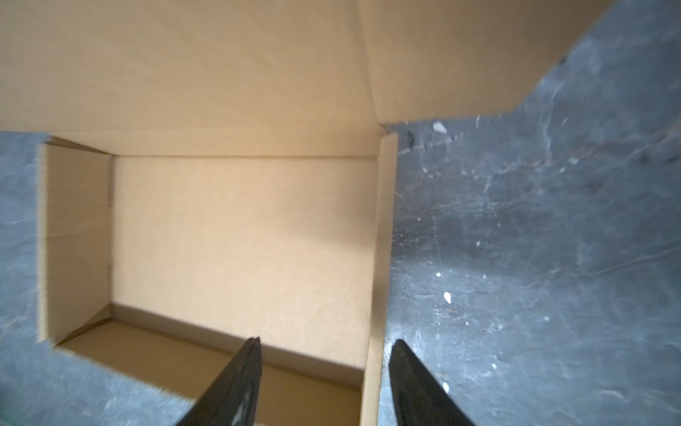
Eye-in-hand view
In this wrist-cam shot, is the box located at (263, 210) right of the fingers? nope
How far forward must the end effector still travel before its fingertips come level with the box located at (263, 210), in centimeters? 11.3 cm
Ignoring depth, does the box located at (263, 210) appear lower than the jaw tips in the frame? nope
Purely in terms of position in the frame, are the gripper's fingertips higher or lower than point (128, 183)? lower
